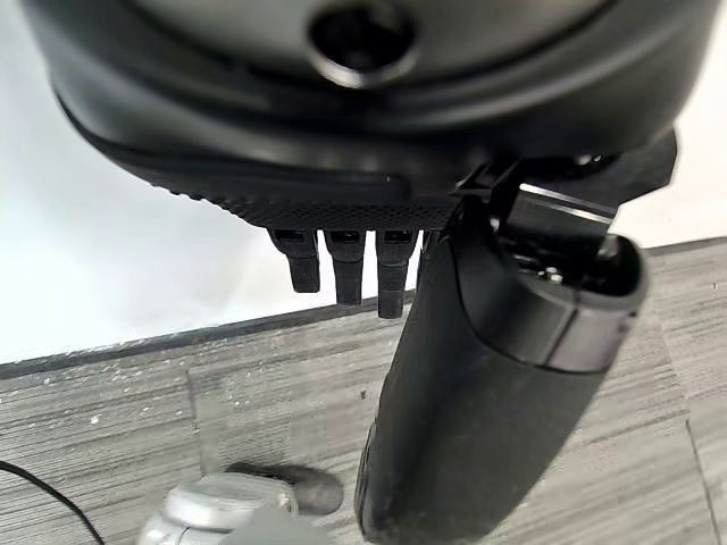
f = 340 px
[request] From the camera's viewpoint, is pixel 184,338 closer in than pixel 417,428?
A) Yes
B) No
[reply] B)
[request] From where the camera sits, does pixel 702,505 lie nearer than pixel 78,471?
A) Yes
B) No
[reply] B)
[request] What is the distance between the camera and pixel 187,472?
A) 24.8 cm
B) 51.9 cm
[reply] B)
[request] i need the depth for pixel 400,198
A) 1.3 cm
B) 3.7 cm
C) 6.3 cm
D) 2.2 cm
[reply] C)
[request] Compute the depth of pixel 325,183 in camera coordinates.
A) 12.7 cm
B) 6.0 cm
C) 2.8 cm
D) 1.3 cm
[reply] B)
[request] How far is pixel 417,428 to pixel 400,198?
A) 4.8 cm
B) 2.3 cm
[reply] A)
